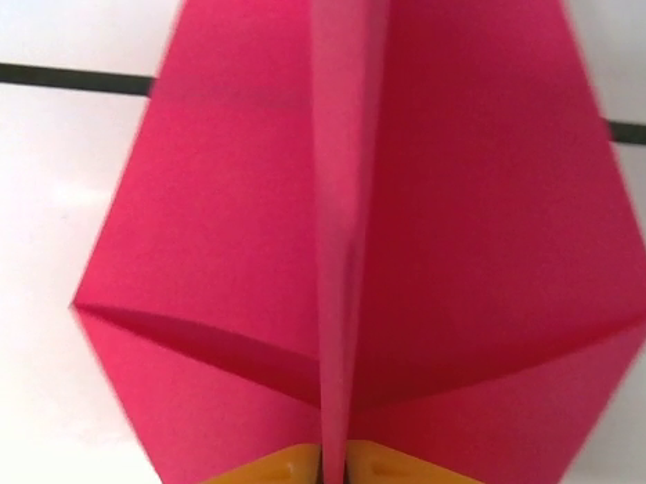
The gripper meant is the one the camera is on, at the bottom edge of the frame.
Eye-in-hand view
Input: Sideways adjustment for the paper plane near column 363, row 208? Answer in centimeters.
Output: 0.6 to the right
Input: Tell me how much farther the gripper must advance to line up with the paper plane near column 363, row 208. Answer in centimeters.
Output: 2.8
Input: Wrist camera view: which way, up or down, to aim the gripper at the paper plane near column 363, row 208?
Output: up
